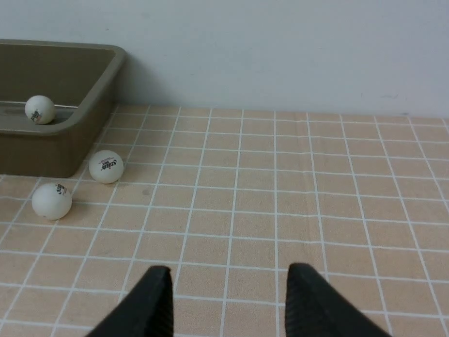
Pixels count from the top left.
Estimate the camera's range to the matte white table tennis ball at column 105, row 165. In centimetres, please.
50.8
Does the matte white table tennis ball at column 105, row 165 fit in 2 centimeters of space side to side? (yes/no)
no
